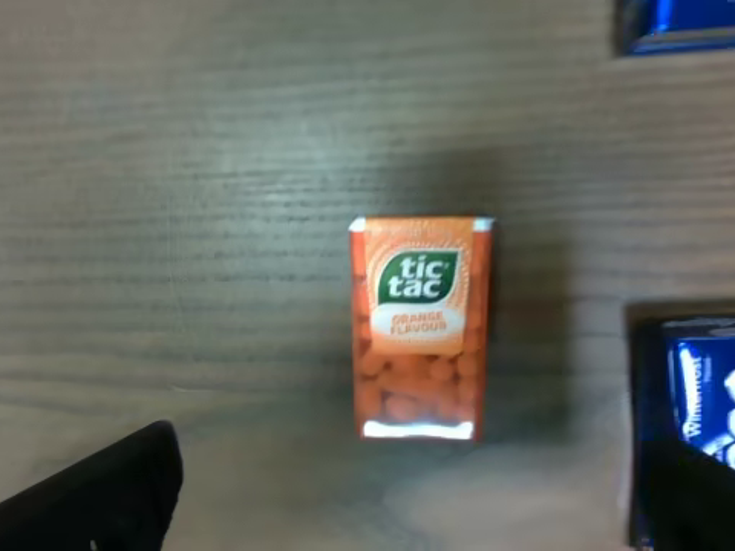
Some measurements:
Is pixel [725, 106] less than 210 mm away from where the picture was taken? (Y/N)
Y
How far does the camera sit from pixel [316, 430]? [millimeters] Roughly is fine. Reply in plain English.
From the viewpoint of this photo, pixel [316, 430] is 159 mm away.
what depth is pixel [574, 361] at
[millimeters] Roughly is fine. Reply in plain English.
The image puts pixel [574, 361] at a depth of 148 mm.
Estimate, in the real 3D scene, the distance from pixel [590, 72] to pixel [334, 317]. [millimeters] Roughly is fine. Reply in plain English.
Pixel [334, 317] lies at a distance from pixel [590, 72] of about 103 mm.
